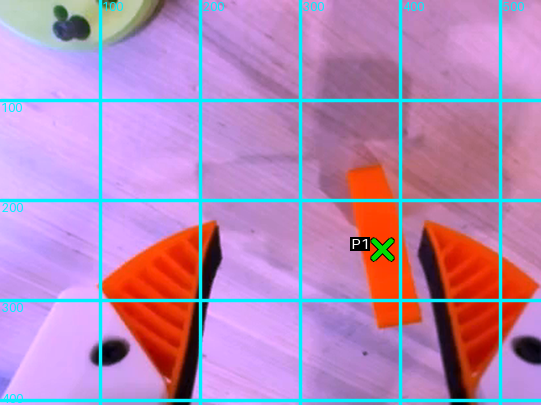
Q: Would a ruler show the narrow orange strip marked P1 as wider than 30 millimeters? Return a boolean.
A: False
